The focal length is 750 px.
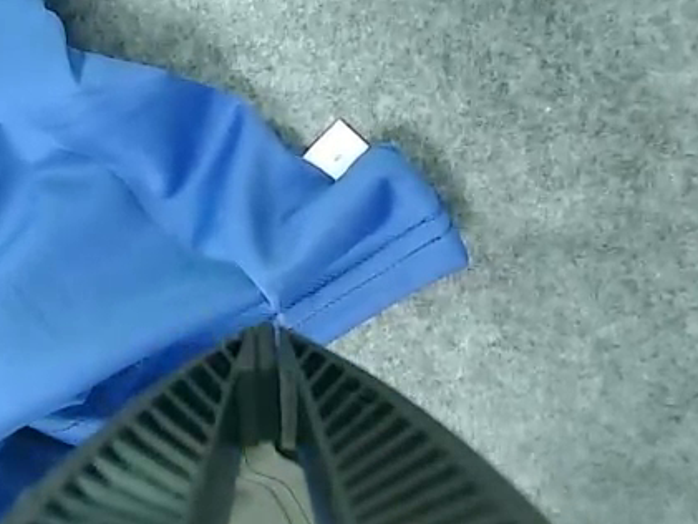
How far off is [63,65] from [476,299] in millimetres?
140

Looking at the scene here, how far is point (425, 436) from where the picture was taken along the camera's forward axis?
4.13 inches

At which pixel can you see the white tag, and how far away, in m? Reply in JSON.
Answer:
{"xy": [337, 150], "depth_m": 0.228}

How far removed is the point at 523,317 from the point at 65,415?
0.140 metres

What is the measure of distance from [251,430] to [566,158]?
5.79 inches

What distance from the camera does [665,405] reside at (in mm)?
247

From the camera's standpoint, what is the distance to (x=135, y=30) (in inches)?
8.82

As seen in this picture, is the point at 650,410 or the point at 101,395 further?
the point at 650,410

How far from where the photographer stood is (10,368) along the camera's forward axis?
19.0 cm

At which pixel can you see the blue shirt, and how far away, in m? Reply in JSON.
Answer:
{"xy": [7, 188], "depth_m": 0.206}

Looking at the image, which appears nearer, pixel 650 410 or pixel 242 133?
pixel 242 133

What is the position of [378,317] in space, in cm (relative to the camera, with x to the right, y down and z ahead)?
(0.9, 1.8, 24.1)

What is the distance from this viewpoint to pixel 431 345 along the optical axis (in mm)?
243

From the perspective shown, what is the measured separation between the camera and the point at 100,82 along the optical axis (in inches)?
7.65

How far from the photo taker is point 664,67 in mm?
226

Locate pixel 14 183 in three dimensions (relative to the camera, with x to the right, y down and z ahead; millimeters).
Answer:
(-94, -22, 207)

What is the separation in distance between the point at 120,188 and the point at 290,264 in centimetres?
5.5

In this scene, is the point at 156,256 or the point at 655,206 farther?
the point at 655,206

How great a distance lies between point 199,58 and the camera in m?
0.226
